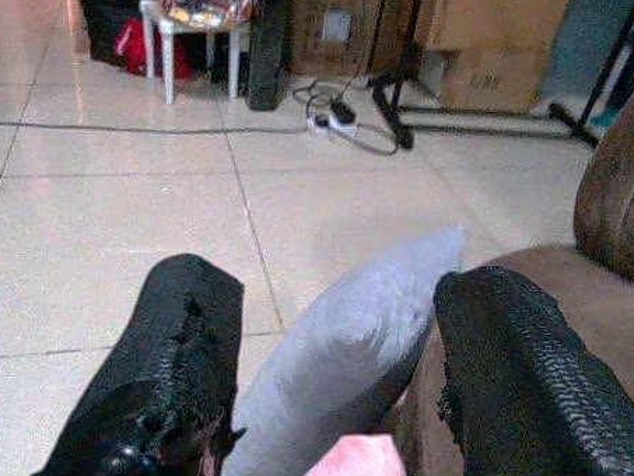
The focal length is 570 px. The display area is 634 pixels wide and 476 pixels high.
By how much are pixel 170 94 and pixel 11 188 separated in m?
0.59

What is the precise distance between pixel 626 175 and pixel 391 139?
1144 mm

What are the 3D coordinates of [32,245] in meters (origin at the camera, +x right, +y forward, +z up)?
(-0.584, 1.153, -0.016)

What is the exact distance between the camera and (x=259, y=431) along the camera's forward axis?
2.278 ft

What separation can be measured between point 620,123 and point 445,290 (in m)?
0.60

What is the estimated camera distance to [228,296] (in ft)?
0.29

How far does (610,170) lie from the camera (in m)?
0.62

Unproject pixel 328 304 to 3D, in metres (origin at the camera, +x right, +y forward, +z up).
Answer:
(0.012, 0.601, -0.070)

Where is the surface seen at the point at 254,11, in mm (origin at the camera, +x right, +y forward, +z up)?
(-182, 1639, 654)

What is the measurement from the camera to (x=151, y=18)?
1.72 metres

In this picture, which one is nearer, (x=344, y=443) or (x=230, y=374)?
(x=230, y=374)

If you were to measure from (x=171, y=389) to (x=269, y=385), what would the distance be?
64.3 centimetres

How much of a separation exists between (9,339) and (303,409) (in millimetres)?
610

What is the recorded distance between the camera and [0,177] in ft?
4.38

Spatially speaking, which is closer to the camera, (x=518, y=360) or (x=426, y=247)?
(x=518, y=360)

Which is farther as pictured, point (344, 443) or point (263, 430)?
point (263, 430)

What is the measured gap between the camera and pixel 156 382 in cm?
6.2

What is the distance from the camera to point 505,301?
81mm

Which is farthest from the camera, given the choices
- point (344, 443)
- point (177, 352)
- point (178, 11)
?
point (178, 11)

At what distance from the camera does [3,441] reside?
2.677 ft

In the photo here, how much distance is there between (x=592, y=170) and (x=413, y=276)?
23.5cm

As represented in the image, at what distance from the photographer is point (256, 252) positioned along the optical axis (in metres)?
1.22

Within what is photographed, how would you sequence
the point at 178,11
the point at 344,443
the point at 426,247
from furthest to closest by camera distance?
the point at 178,11
the point at 426,247
the point at 344,443
